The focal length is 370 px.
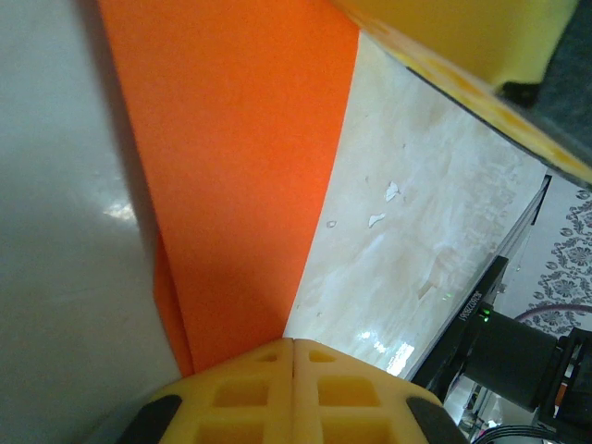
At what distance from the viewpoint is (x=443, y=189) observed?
0.153m

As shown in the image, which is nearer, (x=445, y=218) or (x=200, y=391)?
(x=200, y=391)

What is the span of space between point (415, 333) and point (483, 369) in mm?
132

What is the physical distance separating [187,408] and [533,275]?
25.41 inches

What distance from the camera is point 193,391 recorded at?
0.066 meters

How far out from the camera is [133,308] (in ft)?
0.183

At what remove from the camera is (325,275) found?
100 mm

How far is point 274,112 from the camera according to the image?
6.2cm

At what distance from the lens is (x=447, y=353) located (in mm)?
265

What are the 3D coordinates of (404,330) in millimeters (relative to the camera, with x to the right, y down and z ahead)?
(58, 53, 183)

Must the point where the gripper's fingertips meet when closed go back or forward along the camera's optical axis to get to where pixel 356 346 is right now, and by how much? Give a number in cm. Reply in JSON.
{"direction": "forward", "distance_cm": 4.4}

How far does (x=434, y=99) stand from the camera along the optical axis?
11.5 centimetres

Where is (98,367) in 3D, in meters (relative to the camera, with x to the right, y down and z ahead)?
(-0.029, 0.022, 0.055)

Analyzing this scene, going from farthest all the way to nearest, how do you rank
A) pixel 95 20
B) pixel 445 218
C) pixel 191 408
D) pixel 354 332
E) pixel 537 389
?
pixel 537 389, pixel 445 218, pixel 354 332, pixel 191 408, pixel 95 20

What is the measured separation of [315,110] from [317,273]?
44 mm

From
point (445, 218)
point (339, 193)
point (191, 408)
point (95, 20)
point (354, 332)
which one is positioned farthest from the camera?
point (445, 218)

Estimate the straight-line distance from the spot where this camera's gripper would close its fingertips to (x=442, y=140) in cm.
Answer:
9.4

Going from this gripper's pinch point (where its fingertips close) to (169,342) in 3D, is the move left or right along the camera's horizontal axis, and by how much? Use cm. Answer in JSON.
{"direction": "left", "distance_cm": 2.2}

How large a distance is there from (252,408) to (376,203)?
69 millimetres

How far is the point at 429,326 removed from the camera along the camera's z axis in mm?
226

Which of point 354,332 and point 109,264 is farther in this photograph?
point 354,332

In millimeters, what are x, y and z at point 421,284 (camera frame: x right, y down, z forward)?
(64, 29, 177)

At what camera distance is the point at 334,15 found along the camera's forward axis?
64 millimetres

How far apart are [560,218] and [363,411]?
0.586m

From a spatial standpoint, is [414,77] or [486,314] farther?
[486,314]

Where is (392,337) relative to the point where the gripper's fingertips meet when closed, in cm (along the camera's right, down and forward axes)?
(4.8, 1.8, 7.7)
